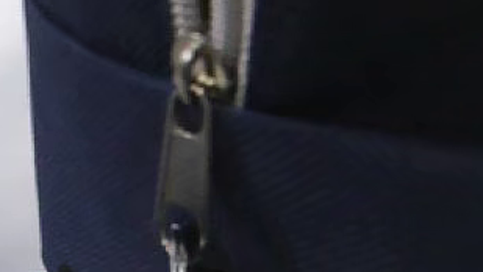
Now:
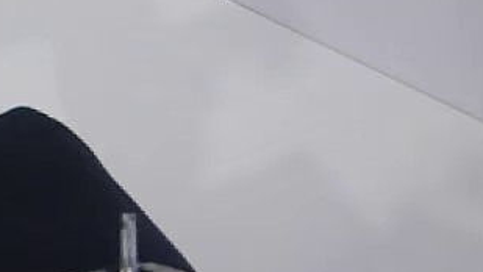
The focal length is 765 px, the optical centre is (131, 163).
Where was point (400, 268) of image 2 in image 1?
out of view
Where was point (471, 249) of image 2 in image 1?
out of view
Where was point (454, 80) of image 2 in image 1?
out of view
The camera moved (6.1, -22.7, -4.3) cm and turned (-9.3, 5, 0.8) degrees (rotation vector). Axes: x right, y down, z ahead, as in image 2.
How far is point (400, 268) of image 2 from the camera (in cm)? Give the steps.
Same point in image 1: out of view, so can't triangulate
Estimated depth ≈ 39.7 cm
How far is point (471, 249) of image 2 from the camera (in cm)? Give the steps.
Same point in image 1: out of view, so can't triangulate
Estimated depth ≈ 39.8 cm
